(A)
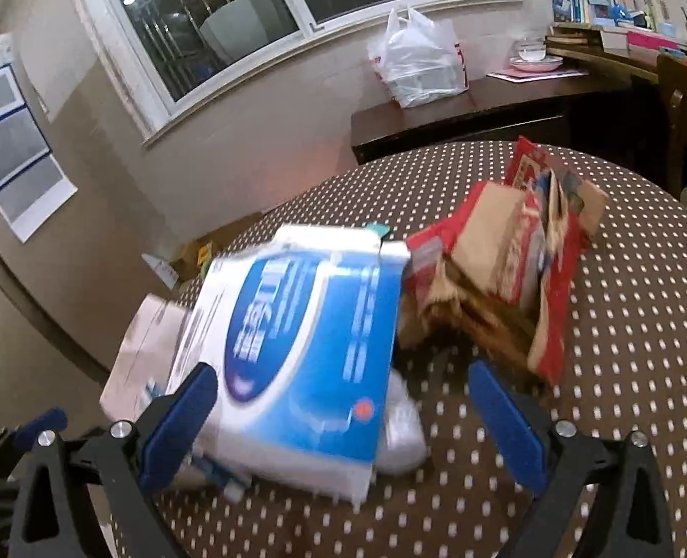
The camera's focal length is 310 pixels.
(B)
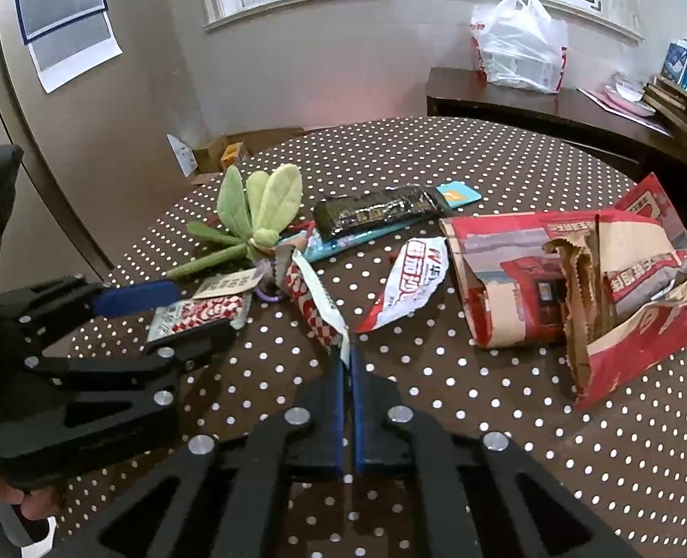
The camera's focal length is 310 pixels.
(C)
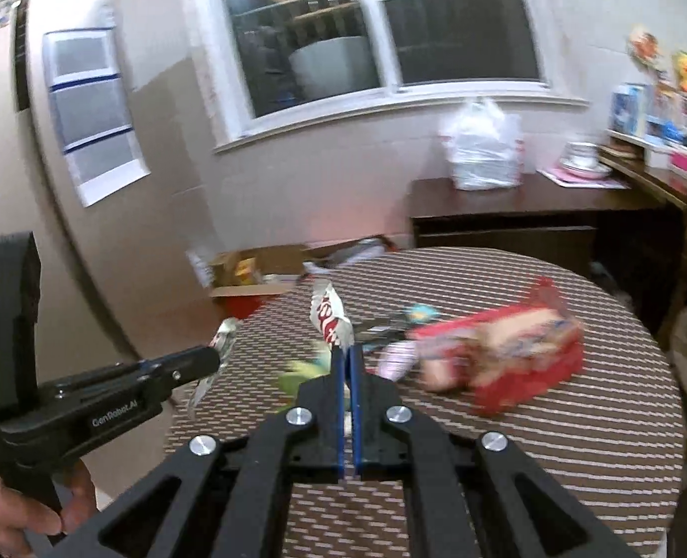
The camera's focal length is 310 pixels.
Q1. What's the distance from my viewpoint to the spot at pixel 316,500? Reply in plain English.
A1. 20.0 centimetres.

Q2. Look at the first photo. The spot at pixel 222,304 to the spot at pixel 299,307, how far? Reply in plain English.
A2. It's about 4.8 centimetres.

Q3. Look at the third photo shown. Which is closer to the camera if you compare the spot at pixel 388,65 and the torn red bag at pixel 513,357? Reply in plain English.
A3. The torn red bag at pixel 513,357 is closer.

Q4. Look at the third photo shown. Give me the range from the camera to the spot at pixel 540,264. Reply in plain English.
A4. Around 39.7 centimetres.

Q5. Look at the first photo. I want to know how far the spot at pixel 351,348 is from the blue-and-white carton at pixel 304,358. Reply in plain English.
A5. Just about 2.1 centimetres.

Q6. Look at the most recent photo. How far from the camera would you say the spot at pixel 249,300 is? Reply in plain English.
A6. Depth: 138.1 centimetres.

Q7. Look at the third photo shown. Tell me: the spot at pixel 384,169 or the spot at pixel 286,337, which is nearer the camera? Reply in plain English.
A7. The spot at pixel 286,337 is closer.

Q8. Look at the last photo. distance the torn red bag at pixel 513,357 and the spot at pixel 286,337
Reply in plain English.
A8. Just about 27.4 centimetres.

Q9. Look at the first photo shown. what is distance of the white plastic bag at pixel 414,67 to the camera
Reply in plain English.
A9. Looks like 70.5 centimetres.

